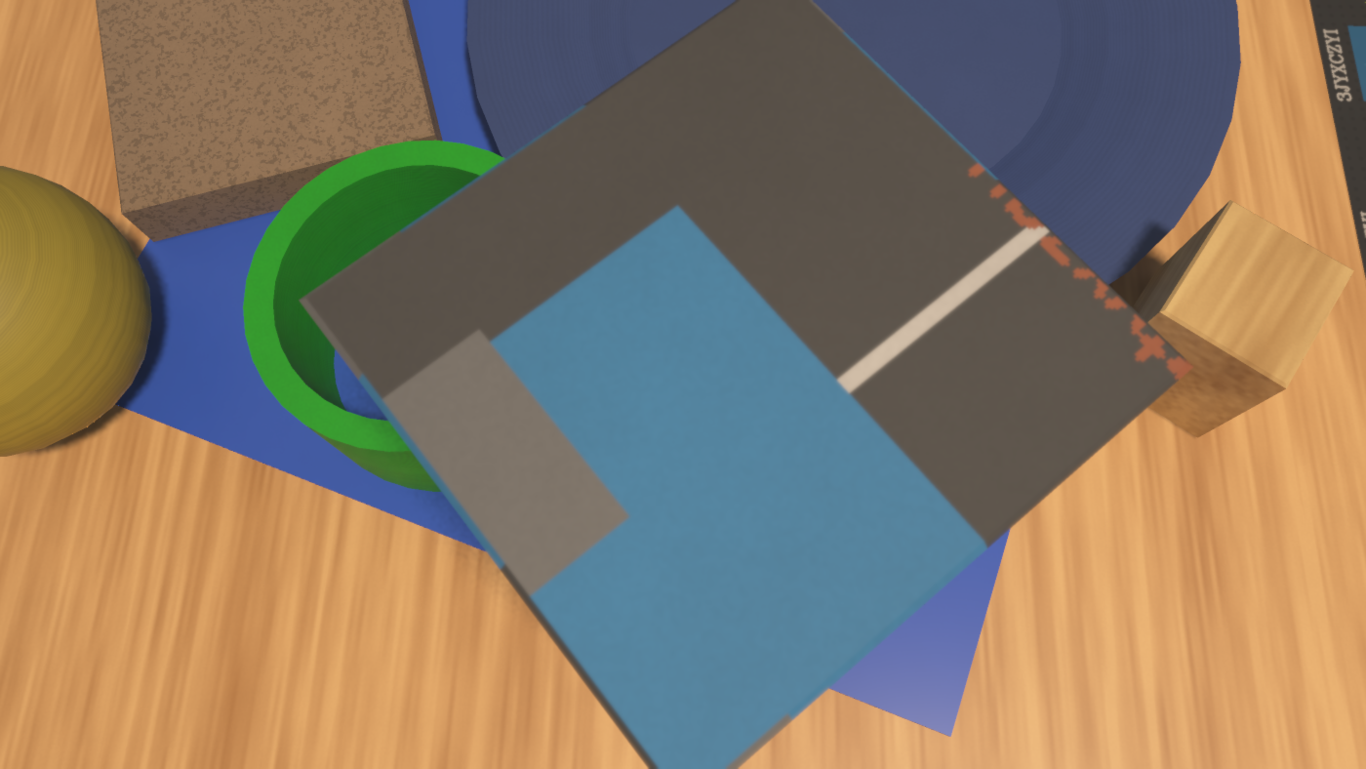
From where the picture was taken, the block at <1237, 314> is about 26.5 centimetres away.
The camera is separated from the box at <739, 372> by 10.5 centimetres.
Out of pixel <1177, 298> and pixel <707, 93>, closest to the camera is pixel <707, 93>.
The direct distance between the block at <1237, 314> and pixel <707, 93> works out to 20.9 centimetres.
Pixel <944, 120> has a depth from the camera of 33.6 centimetres.
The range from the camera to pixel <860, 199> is 11.1 centimetres.
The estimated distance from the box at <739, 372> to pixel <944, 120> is 26.1 centimetres.
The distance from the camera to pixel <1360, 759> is 27.6 centimetres.
